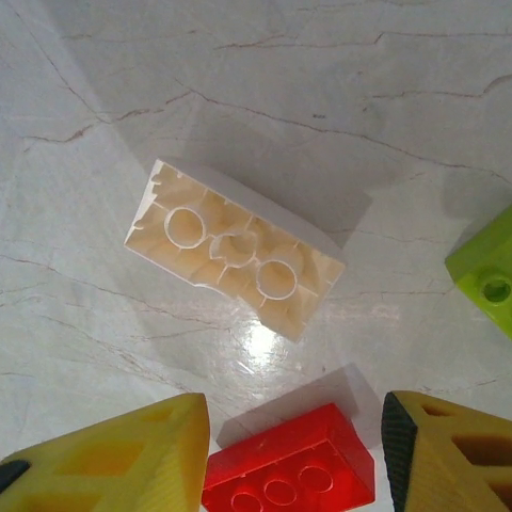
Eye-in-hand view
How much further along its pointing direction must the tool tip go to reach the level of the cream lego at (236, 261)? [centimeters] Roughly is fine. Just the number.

5

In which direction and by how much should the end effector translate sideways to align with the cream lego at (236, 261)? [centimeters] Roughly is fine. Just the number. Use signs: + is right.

-2

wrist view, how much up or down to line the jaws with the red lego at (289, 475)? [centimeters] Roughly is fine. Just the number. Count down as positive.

+7

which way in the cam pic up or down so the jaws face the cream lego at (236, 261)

up

